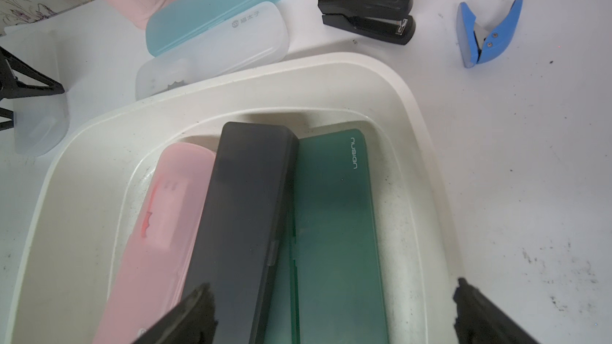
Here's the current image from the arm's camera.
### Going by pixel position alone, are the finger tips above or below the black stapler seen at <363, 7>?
below

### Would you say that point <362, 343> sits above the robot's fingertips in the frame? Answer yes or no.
no

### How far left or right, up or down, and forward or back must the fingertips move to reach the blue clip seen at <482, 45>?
13.6 centimetres to the right, 7.3 centimetres up, 17.9 centimetres forward

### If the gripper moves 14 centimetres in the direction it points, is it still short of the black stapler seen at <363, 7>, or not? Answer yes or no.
yes

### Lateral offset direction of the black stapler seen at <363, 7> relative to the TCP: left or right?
right

